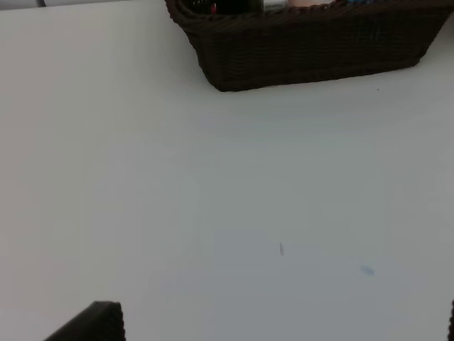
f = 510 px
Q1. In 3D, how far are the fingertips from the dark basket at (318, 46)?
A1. 40.1 cm.

